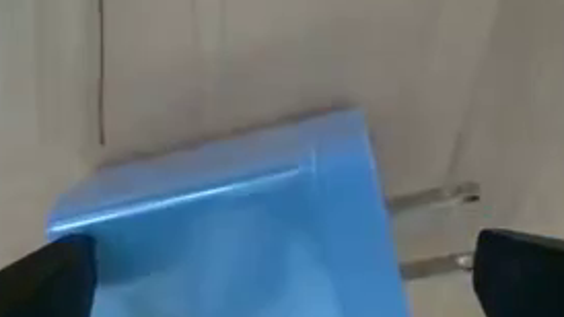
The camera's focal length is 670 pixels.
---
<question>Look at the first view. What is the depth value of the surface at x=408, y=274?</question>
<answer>About 153 millimetres.</answer>
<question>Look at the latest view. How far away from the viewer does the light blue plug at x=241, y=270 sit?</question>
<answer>About 113 millimetres.</answer>
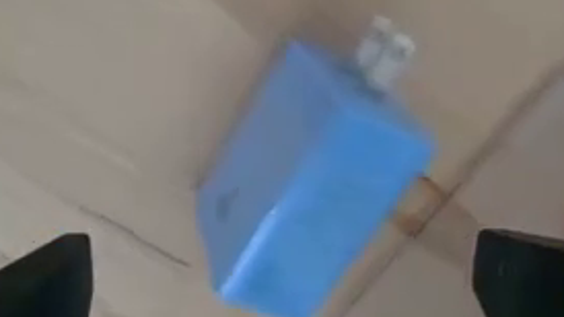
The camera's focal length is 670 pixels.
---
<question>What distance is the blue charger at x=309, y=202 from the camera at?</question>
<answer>About 150 millimetres.</answer>
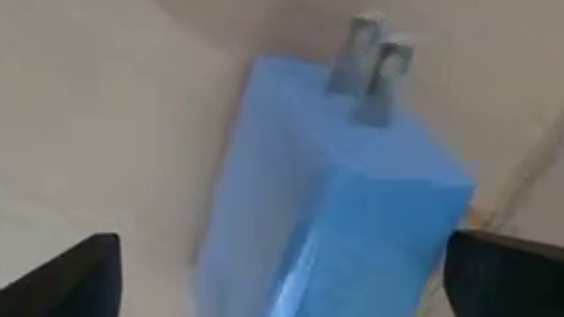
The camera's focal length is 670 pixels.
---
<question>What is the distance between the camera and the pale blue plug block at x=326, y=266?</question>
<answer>About 103 millimetres.</answer>
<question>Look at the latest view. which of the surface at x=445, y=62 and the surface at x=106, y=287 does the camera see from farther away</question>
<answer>The surface at x=445, y=62.</answer>
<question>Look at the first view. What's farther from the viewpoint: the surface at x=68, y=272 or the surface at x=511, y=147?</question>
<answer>The surface at x=511, y=147.</answer>
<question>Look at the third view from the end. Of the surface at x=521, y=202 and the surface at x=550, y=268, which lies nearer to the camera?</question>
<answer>The surface at x=550, y=268.</answer>
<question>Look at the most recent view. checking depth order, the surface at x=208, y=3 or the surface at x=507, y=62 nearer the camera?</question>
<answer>The surface at x=208, y=3.</answer>
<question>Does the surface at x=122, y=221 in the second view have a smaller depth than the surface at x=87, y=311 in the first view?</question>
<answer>Nope.</answer>
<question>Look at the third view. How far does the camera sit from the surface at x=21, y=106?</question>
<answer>About 127 millimetres.</answer>
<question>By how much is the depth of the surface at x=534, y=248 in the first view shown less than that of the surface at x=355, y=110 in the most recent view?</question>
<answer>29 millimetres.</answer>
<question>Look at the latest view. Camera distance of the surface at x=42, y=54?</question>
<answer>About 123 millimetres.</answer>
